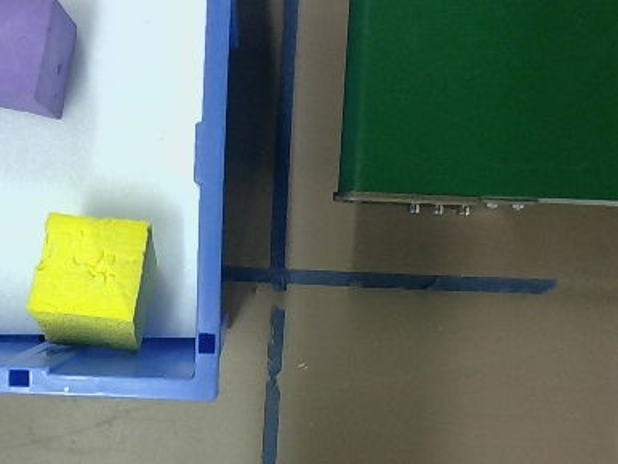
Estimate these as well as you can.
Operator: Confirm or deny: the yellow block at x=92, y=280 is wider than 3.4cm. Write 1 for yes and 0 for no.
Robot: 1
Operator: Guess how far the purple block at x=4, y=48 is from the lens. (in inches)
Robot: It's roughly 16.2in from the lens.
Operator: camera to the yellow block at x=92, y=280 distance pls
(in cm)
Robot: 41.1cm, roughly.
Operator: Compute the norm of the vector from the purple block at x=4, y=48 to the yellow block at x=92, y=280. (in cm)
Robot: Looks like 13.8cm.
